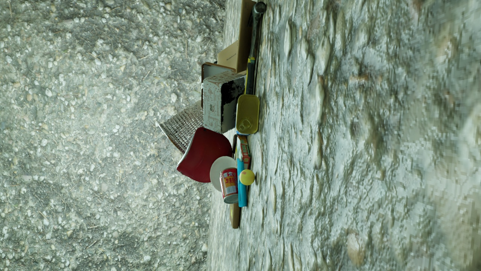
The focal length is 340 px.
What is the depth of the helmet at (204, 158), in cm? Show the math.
Edges: (219, 133), (194, 180)
Physical size ≈ 19.4 cm
Size in the image = √((219 - 194)² + (180 - 133)²) = 53 px
Depth = focal length · physical size / size in the image = 340 · 19.4 / 53 = 124.5 cm
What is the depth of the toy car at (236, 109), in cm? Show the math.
Edges: (237, 102), (243, 134)
Physical size ≈ 10.2 cm
Size in the image = √((243 - 237)² + (134 - 102)²) = 33 px
Depth = focal length · physical size / size in the image = 340 · 10.2 / 33 = 105.1 cm
